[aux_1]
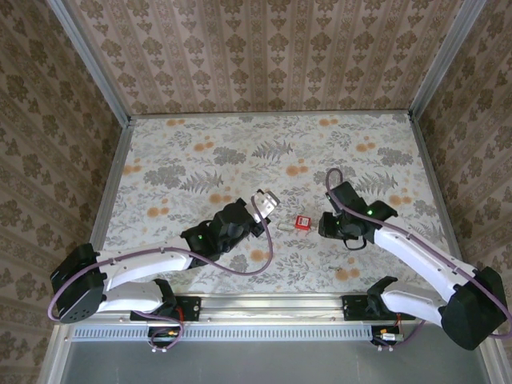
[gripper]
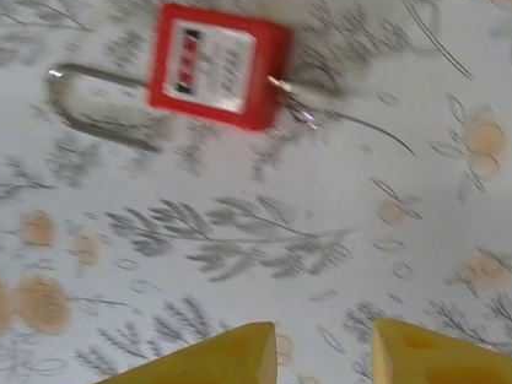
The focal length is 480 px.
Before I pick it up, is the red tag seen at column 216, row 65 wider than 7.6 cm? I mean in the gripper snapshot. No
